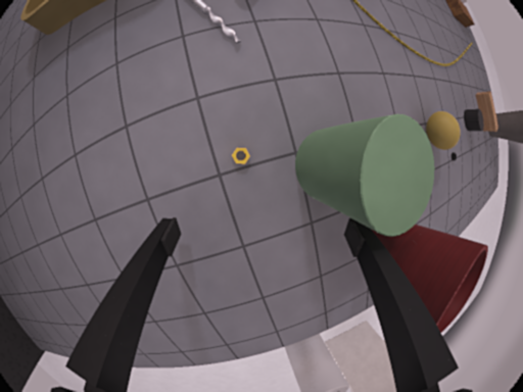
the ball at (x=442, y=130) z distance from camera: 5 in
point-to-point distance the cylinder at (x=370, y=170)–the cap at (x=469, y=121): 12 in
farther of the cap at (x=469, y=121) and the cylinder at (x=370, y=170): the cap
front-most of the spot at (x=268, y=292), the cup at (x=438, y=268): the cup at (x=438, y=268)
